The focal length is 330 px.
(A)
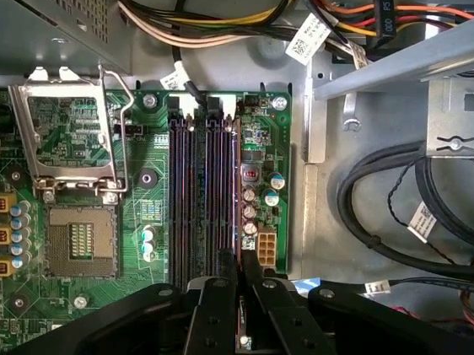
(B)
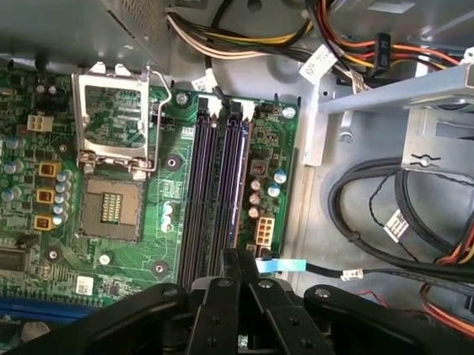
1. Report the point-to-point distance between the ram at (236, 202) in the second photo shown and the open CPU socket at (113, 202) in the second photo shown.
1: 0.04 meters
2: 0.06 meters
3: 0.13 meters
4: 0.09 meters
4
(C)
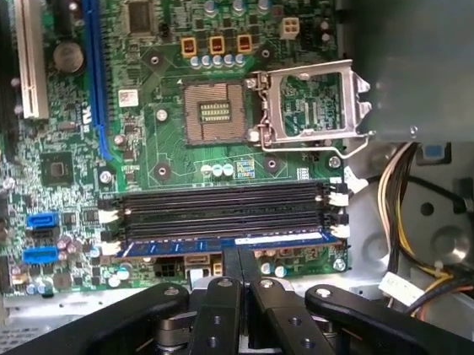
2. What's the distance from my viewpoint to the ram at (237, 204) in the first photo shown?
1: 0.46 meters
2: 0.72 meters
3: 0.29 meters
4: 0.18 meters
4
